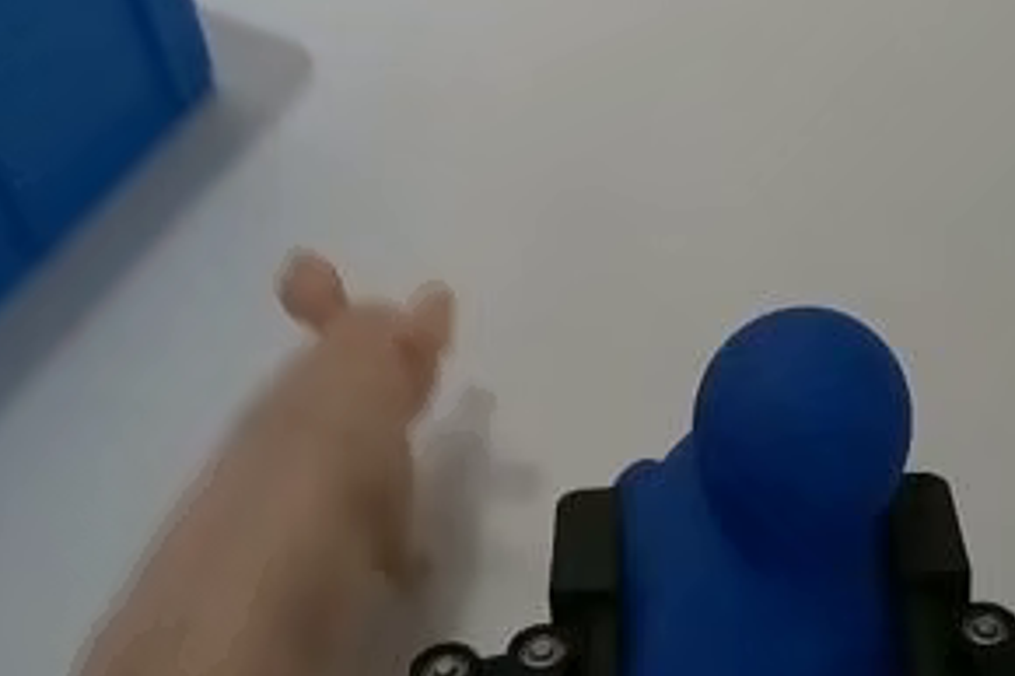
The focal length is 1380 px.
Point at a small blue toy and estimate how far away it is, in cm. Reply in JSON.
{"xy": [764, 653], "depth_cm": 15.4}
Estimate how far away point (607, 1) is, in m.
0.344
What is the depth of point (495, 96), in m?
0.319
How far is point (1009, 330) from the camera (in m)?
0.268
